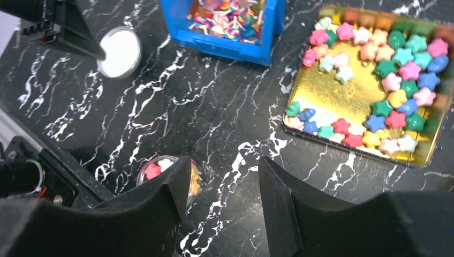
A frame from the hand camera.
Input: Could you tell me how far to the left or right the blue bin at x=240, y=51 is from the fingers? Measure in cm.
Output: 2.3 cm to the right
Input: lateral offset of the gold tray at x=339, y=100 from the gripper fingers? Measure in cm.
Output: 16.3 cm to the right
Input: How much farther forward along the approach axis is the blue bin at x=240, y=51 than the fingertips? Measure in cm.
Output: 20.7 cm
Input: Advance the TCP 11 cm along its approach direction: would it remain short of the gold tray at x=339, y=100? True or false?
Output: True
